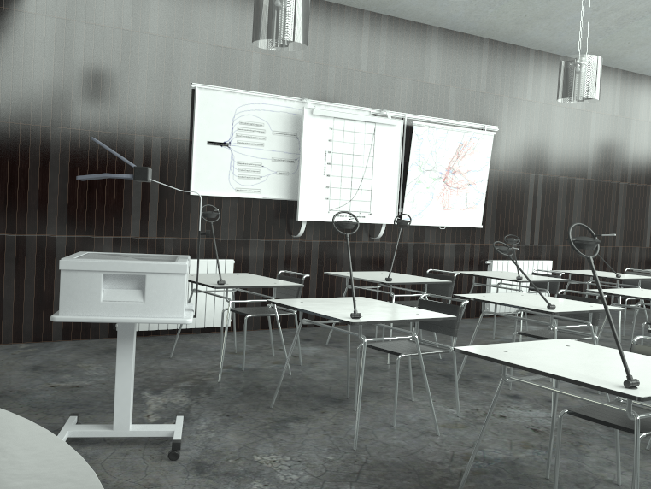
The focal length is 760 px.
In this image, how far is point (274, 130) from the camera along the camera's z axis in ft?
23.7

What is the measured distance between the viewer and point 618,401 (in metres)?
3.35

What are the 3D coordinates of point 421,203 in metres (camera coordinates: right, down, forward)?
(1.04, -0.45, 8.18)

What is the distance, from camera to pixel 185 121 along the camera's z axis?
6778 mm

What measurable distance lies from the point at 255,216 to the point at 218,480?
409cm

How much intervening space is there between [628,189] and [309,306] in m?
7.43

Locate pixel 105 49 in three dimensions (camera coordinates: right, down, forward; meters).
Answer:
(-1.84, -1.63, 6.37)

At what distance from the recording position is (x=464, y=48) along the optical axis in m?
8.52

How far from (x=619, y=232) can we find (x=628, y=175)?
78cm

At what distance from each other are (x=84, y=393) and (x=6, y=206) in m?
2.07

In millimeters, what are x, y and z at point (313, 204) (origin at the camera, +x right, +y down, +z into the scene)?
(-110, -382, 7286)

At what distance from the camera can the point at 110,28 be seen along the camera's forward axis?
21.0 feet

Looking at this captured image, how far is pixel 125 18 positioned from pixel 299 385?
3.50 metres

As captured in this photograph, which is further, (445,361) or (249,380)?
(445,361)

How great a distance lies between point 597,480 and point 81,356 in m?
3.84

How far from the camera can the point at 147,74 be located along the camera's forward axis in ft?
21.6

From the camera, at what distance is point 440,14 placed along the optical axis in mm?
8039

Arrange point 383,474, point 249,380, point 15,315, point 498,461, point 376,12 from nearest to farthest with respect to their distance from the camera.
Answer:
point 383,474, point 498,461, point 249,380, point 15,315, point 376,12

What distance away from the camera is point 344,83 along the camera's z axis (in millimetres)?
7670

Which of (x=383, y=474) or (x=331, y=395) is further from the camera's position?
(x=331, y=395)

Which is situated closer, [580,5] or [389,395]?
[389,395]

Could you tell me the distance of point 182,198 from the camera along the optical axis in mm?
6799

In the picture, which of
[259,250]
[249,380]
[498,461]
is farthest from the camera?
[259,250]
